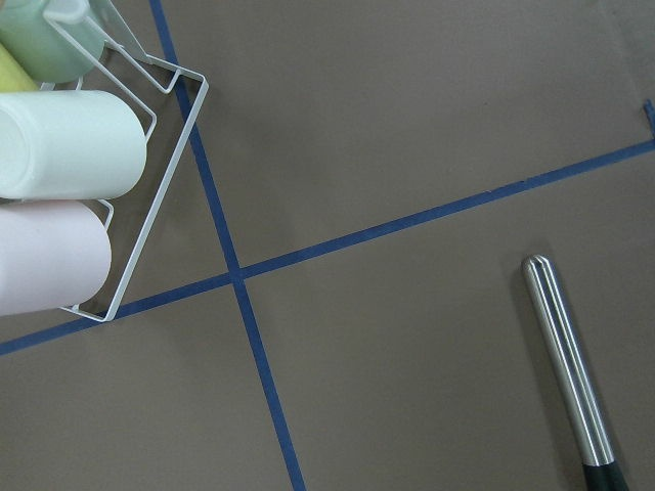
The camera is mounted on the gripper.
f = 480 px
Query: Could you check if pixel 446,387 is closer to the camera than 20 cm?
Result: nope
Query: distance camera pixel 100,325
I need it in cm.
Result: about 40.2 cm
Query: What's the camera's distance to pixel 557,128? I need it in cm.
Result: about 42.8 cm
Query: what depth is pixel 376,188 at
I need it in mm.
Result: about 419 mm
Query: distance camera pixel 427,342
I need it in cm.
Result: about 40.6 cm
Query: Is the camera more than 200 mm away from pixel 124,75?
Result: yep
